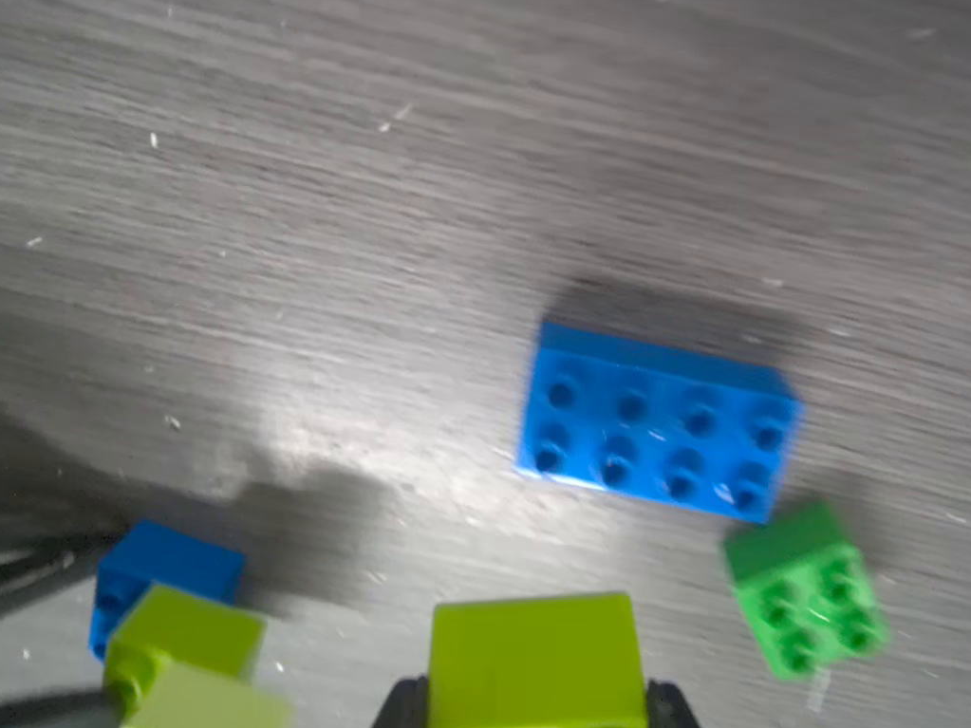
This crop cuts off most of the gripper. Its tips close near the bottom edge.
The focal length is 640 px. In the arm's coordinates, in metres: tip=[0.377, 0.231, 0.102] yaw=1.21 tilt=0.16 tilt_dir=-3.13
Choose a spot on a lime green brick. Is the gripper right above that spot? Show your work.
Lime green brick: pixel (539, 718)
Spot straight below the gripper: (563, 687)
Offset right in the picture ≈ -0.004 m
Offset up in the picture ≈ -0.003 m
Picture right, in the arm's axes = (cos(yaw), sin(yaw)) = (cos(1.21), sin(1.21)) = (0.353, 0.936)
Picture up, in the arm's axes = (-sin(yaw), cos(yaw)) = (-0.936, 0.353)
Move = offset right · picture right + offset up · picture up = -0.004 · (0.353, 0.936) + (-0.003) · (-0.936, 0.353) = (0.001, -0.005) m
New position = tip + move = (0.377, 0.231) + (0.001, -0.005) = (0.378, 0.226) m
Length of the move = √(0.001² + (-0.005)²) = 0.005 m
Lined up (within 0.02 m)? 0.005 < 0.02, so yes
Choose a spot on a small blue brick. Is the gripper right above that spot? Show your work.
Small blue brick: pixel (653, 422)
Spot straight below the gripper: (563, 687)
Offset right in the picture ≈ 0.018 m
Offset up in the picture ≈ 0.015 m
Picture right, in the arm's axes = (cos(yaw), sin(yaw)) = (cos(1.21), sin(1.21)) = (0.353, 0.936)
Picture up, in the arm's axes = (-sin(yaw), cos(yaw)) = (-0.936, 0.353)
Move = offset right · picture right + offset up · picture up = 0.018 · (0.353, 0.936) + 0.015 · (-0.936, 0.353) = (-0.008, 0.022) m
New position = tip + move = (0.377, 0.231) + (-0.008, 0.022) = (0.369, 0.253) m
Length of the move = √((-0.008)² + 0.022²) = 0.023 m
Lined up (within 0.02 m)? 0.023 ≥ 0.02, so no
